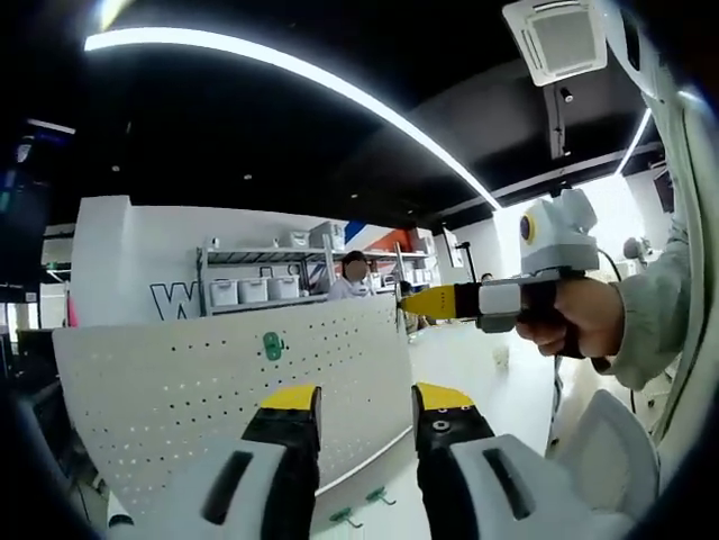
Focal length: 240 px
<question>From the camera's point of view, which is nearer: point <329, 260> or point <349, 197>?</question>
<answer>point <329, 260></answer>
<question>From the camera's point of view, which is nearer: point <261, 379> or point <280, 273>?</question>
<answer>point <261, 379></answer>
<question>From the camera's point of view, which is nearer: point <425, 241> or point <287, 285>?</question>
<answer>point <287, 285></answer>
<question>Where along the depth axis is point <271, 356>, counting from the camera? Use centimetres. Just the number.</question>
<answer>33</answer>
<question>Judging from the image, how far is point <261, 379> from point <349, 197>? Use centimetres. Just the number.</question>
<answer>366</answer>
<question>Please compute the straight-line distance between point <329, 260> and point <280, 273>. Use centimetres. Just the number.</question>
<answer>78</answer>
